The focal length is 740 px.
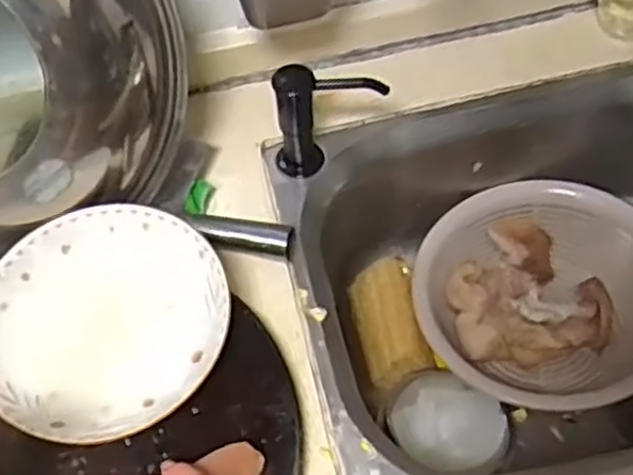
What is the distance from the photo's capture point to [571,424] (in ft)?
2.550

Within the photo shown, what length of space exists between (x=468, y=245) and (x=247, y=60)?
329 millimetres

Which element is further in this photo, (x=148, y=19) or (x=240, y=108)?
(x=240, y=108)

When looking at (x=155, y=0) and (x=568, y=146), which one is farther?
(x=568, y=146)

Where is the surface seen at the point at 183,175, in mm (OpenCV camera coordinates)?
(-126, -59, 704)

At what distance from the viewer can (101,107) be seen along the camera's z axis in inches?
25.51

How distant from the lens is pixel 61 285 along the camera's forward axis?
0.618 m

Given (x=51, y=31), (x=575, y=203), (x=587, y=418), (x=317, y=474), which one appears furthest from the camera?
(x=575, y=203)

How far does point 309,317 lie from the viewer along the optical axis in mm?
647

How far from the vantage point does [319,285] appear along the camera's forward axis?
0.696 metres

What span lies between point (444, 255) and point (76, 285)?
0.416 m

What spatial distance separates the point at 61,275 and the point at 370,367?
337 millimetres

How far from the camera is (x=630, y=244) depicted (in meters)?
0.822

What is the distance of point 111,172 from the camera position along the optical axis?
66.2 cm

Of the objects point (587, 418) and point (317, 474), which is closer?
point (317, 474)

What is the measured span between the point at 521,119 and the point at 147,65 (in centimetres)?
40.4

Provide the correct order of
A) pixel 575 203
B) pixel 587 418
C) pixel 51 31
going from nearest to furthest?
pixel 51 31 → pixel 587 418 → pixel 575 203

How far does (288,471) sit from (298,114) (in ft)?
1.042

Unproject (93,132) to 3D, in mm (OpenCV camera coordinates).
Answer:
(-196, -92, 656)

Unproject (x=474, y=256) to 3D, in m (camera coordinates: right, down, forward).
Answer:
(0.187, 0.022, 0.875)

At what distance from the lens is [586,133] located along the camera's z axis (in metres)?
0.798

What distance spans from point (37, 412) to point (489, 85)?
0.537 metres

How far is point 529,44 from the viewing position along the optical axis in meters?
0.798
